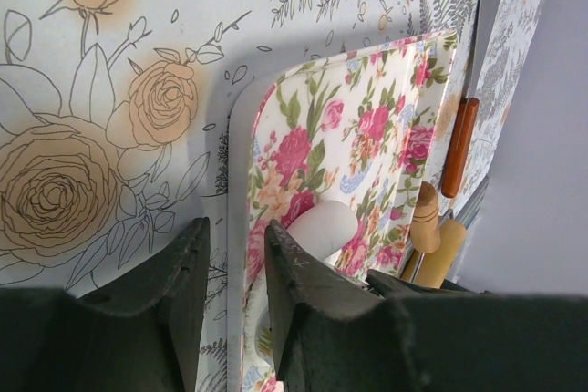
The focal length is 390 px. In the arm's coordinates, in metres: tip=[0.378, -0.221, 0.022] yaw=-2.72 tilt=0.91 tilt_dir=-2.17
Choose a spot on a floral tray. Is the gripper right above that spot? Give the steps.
Floral tray: pixel (333, 141)
Going straight down, the gripper lands at: (215, 217)
Gap right in the image: about 0.084 m
Gap up in the image: about 0.009 m
Image right, in the arm's axes = (cos(yaw), sin(yaw)) = (cos(-2.72), sin(-2.72)) = (-0.912, -0.409)
Image up, in the arm's axes = (-sin(yaw), cos(yaw)) = (0.409, -0.912)
Move = gap right * image right + gap up * image up = 0.084 * (-0.912, -0.409) + 0.009 * (0.409, -0.912) = (-0.073, -0.043) m
New position = tip + move = (0.378, -0.221) + (-0.073, -0.043) = (0.305, -0.264) m
Distance to move = sqrt((-0.073)^2 + (-0.043)^2) = 0.085 m
Lined up (within 0.02 m)? 0.085 >= 0.02, so no
